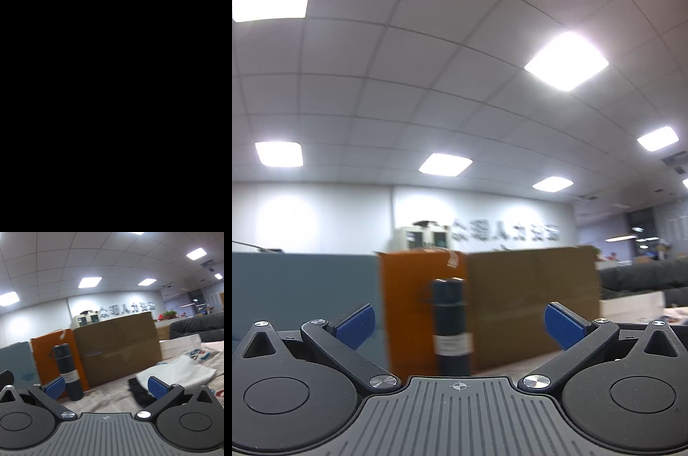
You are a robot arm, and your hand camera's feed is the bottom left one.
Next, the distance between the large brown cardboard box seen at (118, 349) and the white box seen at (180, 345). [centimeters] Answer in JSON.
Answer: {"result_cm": 38.1}
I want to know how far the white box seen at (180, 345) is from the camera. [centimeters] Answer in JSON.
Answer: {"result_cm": 67.8}
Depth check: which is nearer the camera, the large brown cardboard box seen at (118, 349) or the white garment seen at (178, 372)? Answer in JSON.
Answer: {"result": "white garment"}
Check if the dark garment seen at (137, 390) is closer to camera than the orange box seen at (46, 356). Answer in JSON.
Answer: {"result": true}
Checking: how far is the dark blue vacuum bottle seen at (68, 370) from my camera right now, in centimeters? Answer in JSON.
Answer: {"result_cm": 44.7}
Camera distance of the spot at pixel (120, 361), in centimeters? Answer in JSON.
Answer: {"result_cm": 60.0}
